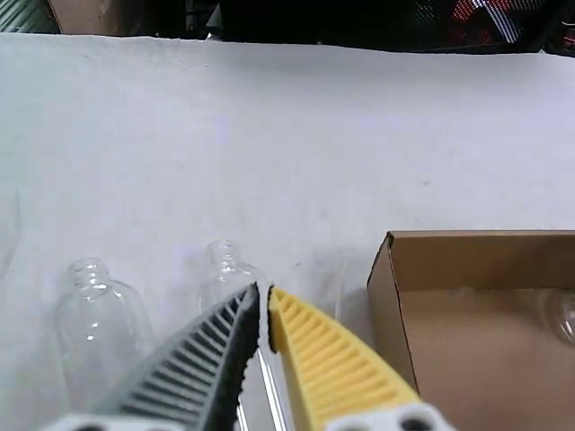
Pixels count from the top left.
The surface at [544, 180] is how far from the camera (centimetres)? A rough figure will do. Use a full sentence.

The camera's distance to the surface at [544, 180] comes out to 31 cm.

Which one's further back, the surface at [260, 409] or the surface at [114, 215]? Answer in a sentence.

Of the surface at [260, 409] and the surface at [114, 215], the more distant from the viewpoint is the surface at [114, 215].

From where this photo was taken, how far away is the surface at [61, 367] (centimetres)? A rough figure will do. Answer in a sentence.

The camera sees the surface at [61, 367] at a depth of 20 cm.

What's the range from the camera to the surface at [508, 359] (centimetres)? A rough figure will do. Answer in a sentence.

In this image, the depth of the surface at [508, 359] is roughly 21 cm.

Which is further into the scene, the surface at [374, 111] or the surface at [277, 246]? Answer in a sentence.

Of the surface at [374, 111] and the surface at [277, 246], the more distant from the viewpoint is the surface at [374, 111].

